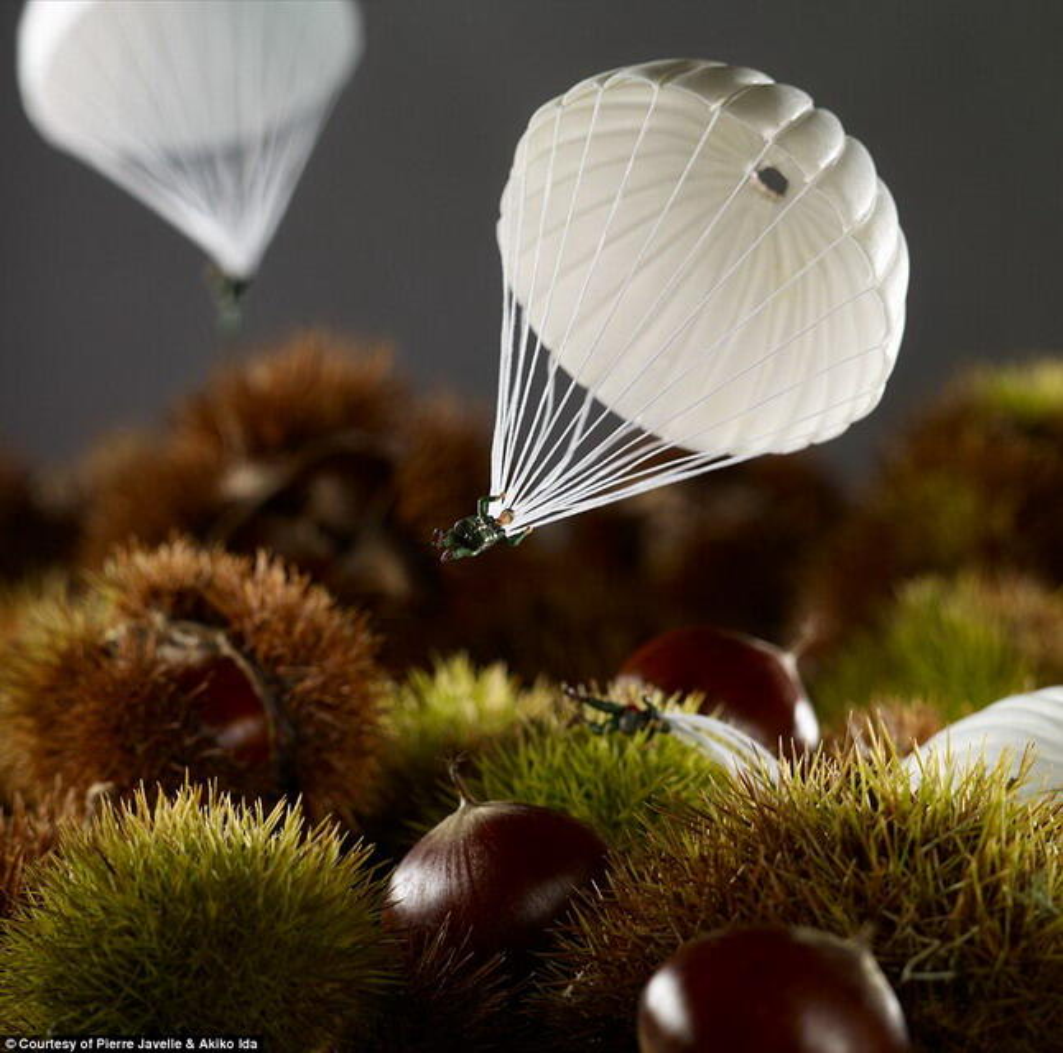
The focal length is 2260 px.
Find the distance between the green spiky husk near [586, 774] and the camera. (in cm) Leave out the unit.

35.1

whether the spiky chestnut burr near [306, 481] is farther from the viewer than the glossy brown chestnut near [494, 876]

yes

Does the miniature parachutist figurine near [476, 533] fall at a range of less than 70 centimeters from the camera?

yes

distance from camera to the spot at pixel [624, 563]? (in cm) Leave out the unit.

53.9

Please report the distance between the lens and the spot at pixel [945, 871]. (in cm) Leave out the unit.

28.9

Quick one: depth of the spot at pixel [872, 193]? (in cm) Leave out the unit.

32.7

